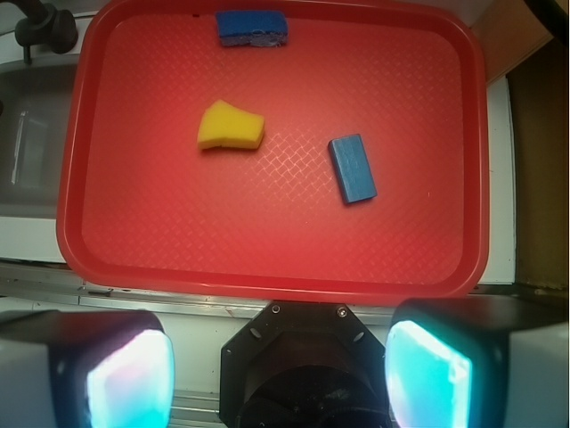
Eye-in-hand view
* **the spot at pixel x=176, y=228 depth value:** 28.2 cm
* **the block at x=352, y=168 range from camera:** 27.1 cm
* **the spot at pixel x=366, y=284 camera range:** 27.1 cm
* **the spot at pixel x=449, y=123 to the spot at pixel x=315, y=242 straight line:** 18.1 cm
